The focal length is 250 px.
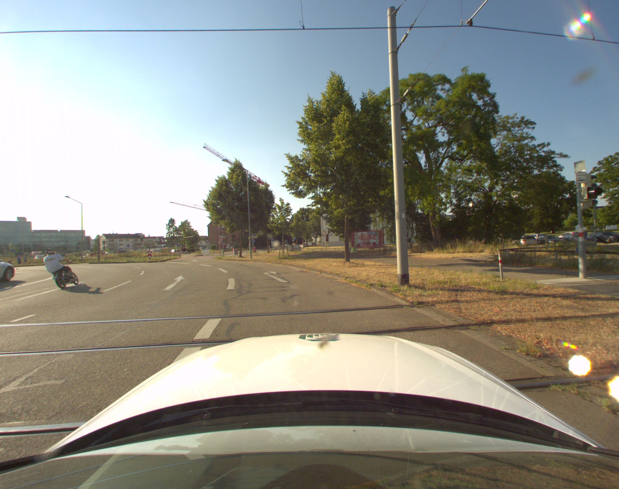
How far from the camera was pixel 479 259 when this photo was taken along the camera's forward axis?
15.5 metres

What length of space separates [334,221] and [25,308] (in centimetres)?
2320

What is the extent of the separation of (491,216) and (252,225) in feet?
79.8

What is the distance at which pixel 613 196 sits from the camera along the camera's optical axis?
43.8m

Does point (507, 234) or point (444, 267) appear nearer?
point (444, 267)

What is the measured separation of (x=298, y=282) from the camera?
32.4 feet

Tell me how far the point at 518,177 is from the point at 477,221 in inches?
230

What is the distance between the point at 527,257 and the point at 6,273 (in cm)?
2739

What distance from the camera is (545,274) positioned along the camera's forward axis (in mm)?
9055

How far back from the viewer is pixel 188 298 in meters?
7.50

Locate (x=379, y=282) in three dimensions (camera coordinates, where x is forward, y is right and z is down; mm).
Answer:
(8169, 2316, 1246)

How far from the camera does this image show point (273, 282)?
10352 millimetres

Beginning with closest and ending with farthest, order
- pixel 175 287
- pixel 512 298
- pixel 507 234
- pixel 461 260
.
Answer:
pixel 512 298, pixel 175 287, pixel 461 260, pixel 507 234

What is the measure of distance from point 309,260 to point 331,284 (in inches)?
490

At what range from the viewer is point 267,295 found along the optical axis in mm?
7682

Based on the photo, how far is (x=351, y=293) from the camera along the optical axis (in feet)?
24.4

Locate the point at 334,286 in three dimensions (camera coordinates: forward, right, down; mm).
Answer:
(8778, 896, 1468)

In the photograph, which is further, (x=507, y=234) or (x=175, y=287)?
(x=507, y=234)

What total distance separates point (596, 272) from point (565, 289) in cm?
454

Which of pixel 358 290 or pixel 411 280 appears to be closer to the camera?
pixel 358 290

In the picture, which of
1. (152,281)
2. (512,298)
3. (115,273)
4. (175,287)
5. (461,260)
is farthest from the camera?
(115,273)

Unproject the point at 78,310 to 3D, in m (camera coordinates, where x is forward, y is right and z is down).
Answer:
(6.54, -5.90, 1.65)

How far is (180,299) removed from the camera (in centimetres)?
751
